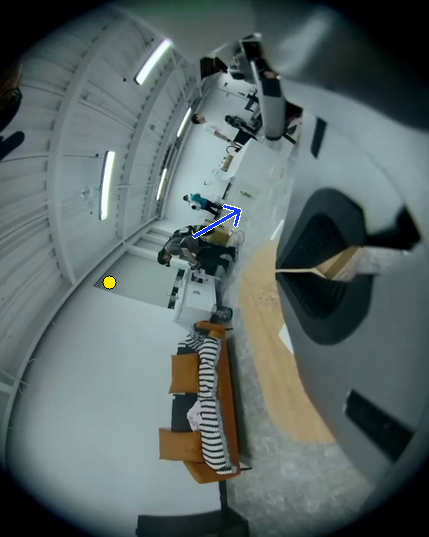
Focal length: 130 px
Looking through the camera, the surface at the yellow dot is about 2.24 m away.
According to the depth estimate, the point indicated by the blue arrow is 2.85 m from the camera.
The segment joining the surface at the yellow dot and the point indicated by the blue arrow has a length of 3.36 m.
